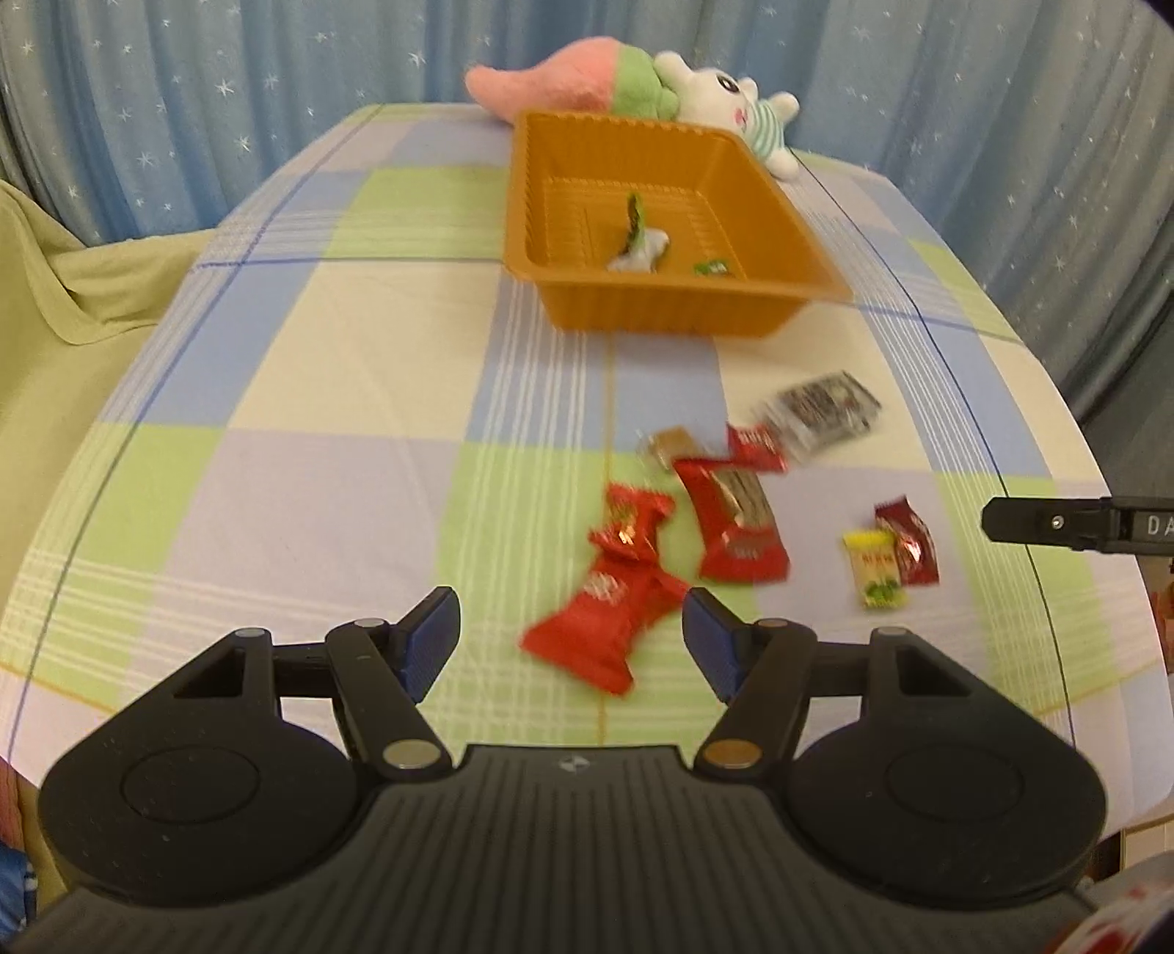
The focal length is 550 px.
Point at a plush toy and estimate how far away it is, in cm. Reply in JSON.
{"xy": [711, 97], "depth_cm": 47.9}
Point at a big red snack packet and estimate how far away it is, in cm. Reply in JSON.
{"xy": [743, 548], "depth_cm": 23.7}
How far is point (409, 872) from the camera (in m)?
0.040
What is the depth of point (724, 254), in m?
0.419
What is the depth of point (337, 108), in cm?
68.0
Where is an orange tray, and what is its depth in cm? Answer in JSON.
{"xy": [703, 187], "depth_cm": 47.5}
